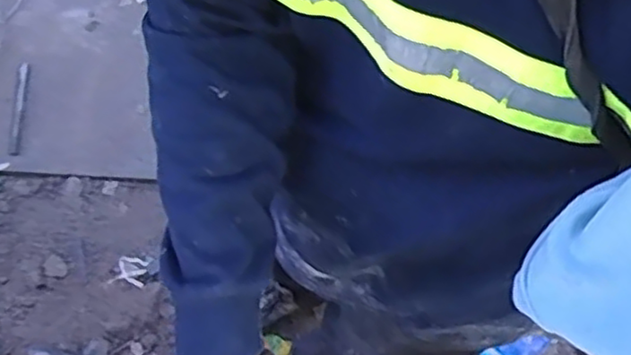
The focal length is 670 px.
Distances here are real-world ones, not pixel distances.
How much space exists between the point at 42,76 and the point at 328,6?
120.3 centimetres

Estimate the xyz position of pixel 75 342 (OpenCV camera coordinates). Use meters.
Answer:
(-0.440, 0.301, 1.213)

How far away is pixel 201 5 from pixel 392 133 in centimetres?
12.3

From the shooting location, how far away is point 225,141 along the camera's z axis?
379mm

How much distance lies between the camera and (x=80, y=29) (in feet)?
4.703

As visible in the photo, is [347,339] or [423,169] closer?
[423,169]

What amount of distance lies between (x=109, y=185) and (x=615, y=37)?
48.15 inches

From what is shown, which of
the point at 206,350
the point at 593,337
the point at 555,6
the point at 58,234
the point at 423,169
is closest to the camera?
the point at 555,6

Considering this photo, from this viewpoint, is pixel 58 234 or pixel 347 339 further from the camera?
pixel 58 234

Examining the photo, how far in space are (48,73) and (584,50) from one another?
4.331 feet

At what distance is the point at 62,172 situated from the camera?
1310 mm

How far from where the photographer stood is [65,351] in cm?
120.4

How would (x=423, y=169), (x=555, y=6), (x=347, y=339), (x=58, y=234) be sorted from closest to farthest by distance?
(x=555, y=6) → (x=423, y=169) → (x=347, y=339) → (x=58, y=234)

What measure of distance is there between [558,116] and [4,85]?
4.297 ft

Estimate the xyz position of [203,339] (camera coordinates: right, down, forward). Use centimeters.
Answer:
(-6.5, 9.1, 38.1)

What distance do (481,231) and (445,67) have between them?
12.8cm

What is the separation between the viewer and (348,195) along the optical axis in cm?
41.6

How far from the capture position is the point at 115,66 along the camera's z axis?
1350 millimetres

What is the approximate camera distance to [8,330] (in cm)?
119.5

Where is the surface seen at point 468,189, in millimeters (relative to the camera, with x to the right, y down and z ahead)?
(76, 5, 347)

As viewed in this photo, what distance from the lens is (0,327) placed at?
119.3 cm

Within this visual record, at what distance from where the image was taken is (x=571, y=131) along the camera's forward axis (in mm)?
281

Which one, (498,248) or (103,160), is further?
(103,160)
